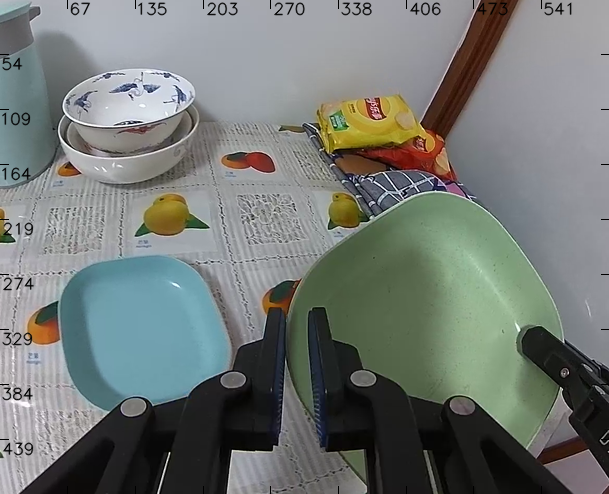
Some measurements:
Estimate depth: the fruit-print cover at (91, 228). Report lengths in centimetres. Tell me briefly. The fruit-print cover at (91, 228) sits 30.7 cm from the camera.
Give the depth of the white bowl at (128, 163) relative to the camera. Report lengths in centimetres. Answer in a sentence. In this image, the depth of the white bowl at (128, 163) is roughly 30.6 cm.
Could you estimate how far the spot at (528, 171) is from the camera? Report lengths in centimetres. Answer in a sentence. Measured from the camera, the spot at (528, 171) is 54.4 cm away.
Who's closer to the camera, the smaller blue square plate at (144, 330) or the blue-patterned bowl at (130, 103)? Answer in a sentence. Comparing how far the smaller blue square plate at (144, 330) and the blue-patterned bowl at (130, 103) are from the camera, the nearer is the smaller blue square plate.
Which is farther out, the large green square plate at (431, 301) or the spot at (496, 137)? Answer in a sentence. Between the spot at (496, 137) and the large green square plate at (431, 301), the one that lies farther from the camera is the spot at (496, 137).
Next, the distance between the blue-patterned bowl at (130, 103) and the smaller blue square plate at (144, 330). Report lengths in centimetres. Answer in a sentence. As the crow flies, the blue-patterned bowl at (130, 103) to the smaller blue square plate at (144, 330) is 34.2 cm.
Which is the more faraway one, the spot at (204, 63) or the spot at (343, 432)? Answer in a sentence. Out of the spot at (204, 63) and the spot at (343, 432), the one further from the camera is the spot at (204, 63).
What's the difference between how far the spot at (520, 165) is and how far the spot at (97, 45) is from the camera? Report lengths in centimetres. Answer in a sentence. The front-to-back separation from the spot at (97, 45) back to the spot at (520, 165) is 22.7 cm.
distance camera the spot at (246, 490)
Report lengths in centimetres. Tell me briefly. The spot at (246, 490) is at a depth of 20.4 cm.
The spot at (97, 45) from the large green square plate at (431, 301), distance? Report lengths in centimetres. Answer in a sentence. Taking depth into account, the spot at (97, 45) and the large green square plate at (431, 301) are 52.0 cm apart.
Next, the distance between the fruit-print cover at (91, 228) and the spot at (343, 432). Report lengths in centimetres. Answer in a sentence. The estimated distance from the spot at (343, 432) to the fruit-print cover at (91, 228) is 35.2 cm.
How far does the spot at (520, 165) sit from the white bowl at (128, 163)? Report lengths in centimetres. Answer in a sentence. The direct distance between the white bowl at (128, 163) and the spot at (520, 165) works out to 70.6 cm.
